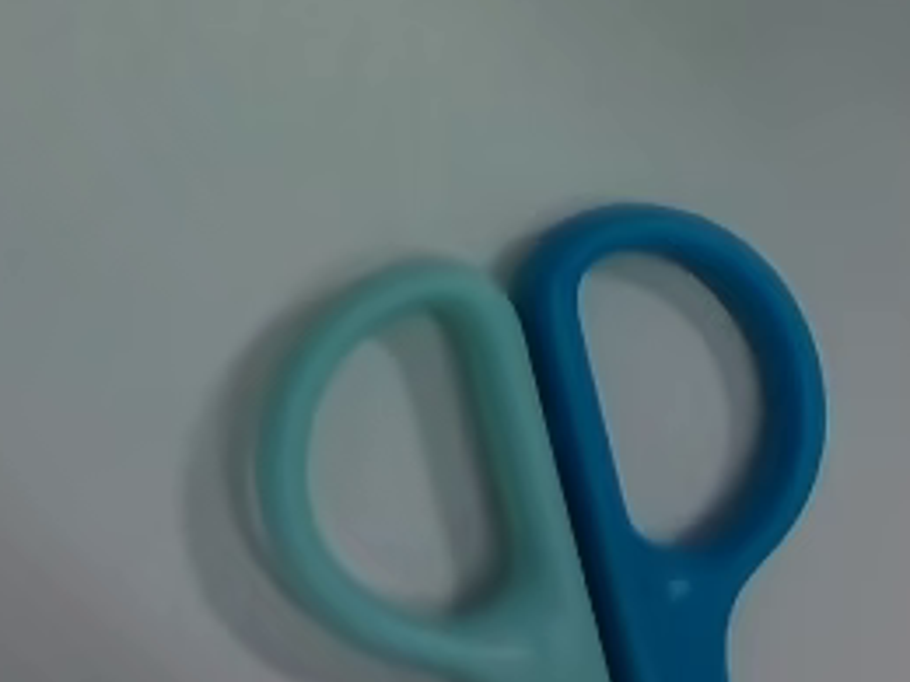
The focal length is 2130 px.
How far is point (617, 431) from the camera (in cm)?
19.3
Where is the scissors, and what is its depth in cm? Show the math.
Pixel: (589, 659)
Opposite edges: (267, 533), (785, 533)
Apparent size = 785 - 267 = 518 px
Real size ~ 4.7 cm
Depth = focal length * real size / apparent size = 2130 * 4.7 / 518 = 19.3 cm
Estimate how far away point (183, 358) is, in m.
0.19
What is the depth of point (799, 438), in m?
0.19
